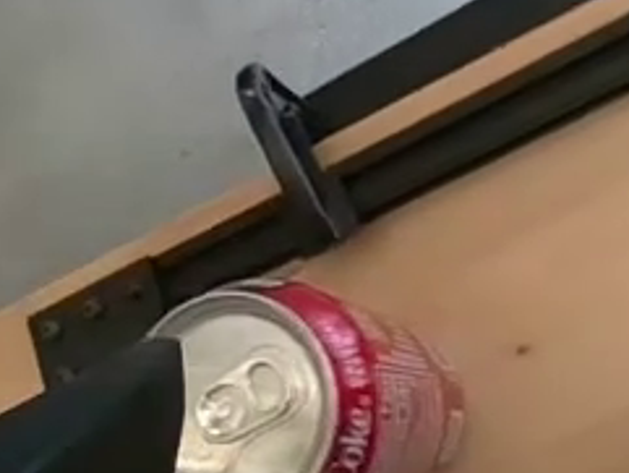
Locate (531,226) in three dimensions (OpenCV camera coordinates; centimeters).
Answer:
(7.8, -0.4, 30.3)

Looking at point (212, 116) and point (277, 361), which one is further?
point (212, 116)

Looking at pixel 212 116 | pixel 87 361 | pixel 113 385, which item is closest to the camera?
pixel 113 385

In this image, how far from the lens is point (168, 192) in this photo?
54.67 inches

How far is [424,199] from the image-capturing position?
12.56 inches

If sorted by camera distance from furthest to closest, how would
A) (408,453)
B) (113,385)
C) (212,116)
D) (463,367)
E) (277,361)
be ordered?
(212,116), (463,367), (408,453), (277,361), (113,385)

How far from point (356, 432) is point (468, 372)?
117 millimetres

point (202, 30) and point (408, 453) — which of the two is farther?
point (202, 30)

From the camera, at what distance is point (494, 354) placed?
298 mm

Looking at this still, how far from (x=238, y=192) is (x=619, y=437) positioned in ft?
0.54

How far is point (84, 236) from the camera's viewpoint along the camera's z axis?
1.44 metres

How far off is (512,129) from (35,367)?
8.66 inches

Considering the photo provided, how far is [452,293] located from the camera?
30.8 centimetres

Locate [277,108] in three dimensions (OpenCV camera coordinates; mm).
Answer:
(-13, -47, 314)

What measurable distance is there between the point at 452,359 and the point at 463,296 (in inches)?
0.91

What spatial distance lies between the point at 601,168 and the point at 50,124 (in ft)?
4.46

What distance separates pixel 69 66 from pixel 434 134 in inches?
52.71

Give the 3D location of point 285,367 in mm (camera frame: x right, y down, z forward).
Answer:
(-6, 30, 193)

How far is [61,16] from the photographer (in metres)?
1.56

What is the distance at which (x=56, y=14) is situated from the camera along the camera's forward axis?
1572mm

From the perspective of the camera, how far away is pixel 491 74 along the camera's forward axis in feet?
1.00

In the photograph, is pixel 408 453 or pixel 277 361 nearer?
pixel 277 361

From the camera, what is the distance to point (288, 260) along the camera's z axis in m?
0.33
